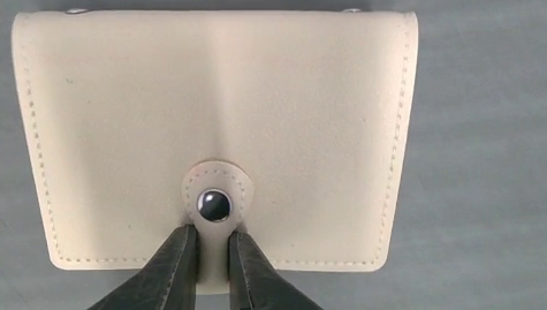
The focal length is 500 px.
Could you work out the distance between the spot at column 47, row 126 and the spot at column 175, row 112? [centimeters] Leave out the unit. 3.6
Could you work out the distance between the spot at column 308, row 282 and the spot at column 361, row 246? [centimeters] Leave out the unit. 2.7
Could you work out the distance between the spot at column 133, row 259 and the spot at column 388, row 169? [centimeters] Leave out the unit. 8.1
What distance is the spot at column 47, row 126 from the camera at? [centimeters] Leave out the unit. 13.5
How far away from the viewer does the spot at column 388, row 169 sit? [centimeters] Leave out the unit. 14.7
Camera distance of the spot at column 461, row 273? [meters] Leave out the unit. 0.176
